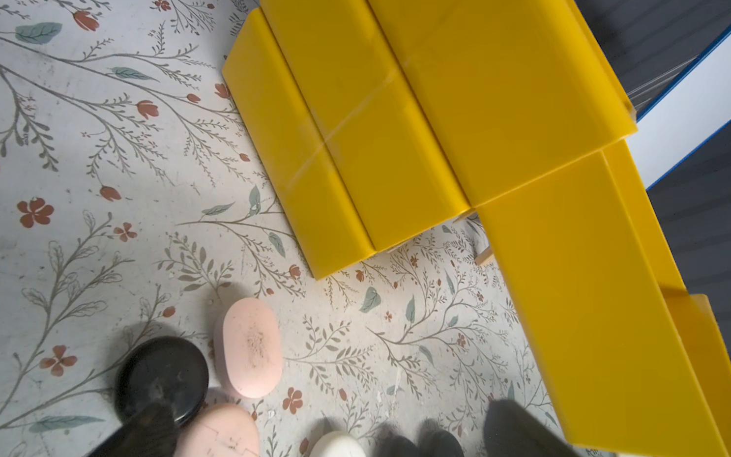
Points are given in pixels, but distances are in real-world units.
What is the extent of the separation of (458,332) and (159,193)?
1.150 feet

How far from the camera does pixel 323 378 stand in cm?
26.2

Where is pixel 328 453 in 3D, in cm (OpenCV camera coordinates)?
(-2.6, 14.2, 22.0)

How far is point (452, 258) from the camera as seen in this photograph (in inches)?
18.33

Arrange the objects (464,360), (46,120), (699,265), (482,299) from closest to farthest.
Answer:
(46,120), (464,360), (482,299), (699,265)

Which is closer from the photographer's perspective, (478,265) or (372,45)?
(372,45)

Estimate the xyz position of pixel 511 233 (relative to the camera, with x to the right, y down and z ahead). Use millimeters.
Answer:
(75, 2, 183)

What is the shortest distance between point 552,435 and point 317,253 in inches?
8.19

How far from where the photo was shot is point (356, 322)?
307 millimetres

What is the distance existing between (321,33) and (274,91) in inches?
2.34

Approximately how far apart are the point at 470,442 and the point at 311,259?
253 mm

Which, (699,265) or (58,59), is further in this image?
(699,265)

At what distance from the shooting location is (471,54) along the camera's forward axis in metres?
0.171

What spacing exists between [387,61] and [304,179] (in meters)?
0.102

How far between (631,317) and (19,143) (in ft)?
1.087

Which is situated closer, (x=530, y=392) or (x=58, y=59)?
(x=58, y=59)

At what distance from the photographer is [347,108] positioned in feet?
0.718

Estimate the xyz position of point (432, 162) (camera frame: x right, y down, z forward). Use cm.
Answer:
(3.7, -3.5, 19.5)

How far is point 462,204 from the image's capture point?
0.634 ft

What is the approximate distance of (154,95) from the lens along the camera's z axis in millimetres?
243

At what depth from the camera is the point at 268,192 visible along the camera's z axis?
28.8 cm

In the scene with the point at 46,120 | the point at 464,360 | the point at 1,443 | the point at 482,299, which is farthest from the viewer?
the point at 482,299

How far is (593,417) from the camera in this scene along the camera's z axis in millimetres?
180
